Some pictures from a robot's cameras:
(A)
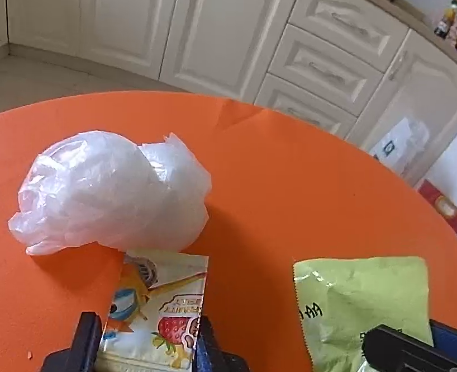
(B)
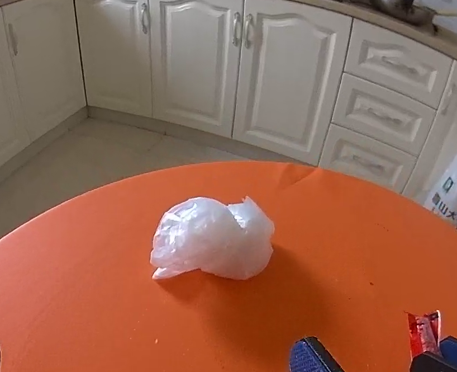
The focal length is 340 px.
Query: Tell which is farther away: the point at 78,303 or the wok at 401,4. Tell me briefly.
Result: I think the wok at 401,4.
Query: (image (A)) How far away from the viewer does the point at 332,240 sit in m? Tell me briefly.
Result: About 0.215m.
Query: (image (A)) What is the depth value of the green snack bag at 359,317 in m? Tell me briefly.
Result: Its depth is about 0.147m.
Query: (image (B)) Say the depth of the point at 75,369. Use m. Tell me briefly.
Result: The camera is 0.166m from the point at 75,369.
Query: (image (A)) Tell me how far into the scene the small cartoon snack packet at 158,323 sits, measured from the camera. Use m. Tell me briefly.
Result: Looks like 0.108m.
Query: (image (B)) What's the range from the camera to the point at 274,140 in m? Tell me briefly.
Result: Maybe 1.471m.
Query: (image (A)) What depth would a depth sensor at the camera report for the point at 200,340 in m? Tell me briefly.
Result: Maybe 0.104m.
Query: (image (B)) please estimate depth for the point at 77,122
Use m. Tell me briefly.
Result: Close to 1.651m.
